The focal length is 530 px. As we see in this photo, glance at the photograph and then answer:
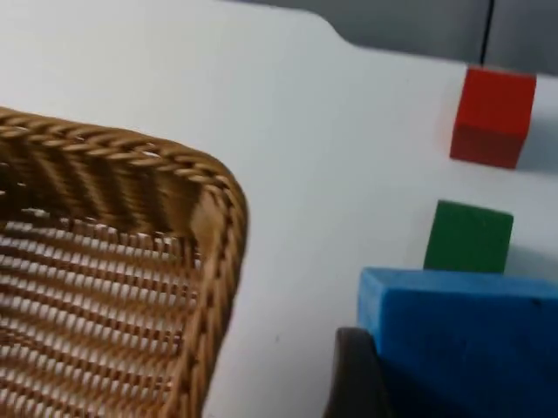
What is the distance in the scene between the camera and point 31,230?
422mm

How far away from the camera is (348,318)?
0.398 m

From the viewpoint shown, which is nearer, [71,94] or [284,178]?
[284,178]

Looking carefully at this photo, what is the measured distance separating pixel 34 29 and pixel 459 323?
0.621m

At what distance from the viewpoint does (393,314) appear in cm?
10.4

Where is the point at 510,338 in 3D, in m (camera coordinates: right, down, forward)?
(0.044, 0.022, 0.101)

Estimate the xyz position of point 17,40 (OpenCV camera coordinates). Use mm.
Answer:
(-286, -202, 589)

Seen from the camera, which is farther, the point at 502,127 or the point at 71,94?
the point at 71,94

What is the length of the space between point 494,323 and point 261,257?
0.334m

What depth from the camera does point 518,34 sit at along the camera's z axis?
0.513 meters

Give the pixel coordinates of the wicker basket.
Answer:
[114,288]

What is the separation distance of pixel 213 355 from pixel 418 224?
229mm

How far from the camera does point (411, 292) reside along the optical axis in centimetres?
10.4

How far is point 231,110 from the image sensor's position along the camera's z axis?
49.4 centimetres

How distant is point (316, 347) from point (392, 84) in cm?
23.8

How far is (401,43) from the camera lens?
0.580 metres

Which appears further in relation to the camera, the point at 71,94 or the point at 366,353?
the point at 71,94

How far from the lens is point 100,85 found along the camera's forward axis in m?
0.538

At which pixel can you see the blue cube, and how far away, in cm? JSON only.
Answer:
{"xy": [462, 334], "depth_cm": 10.2}
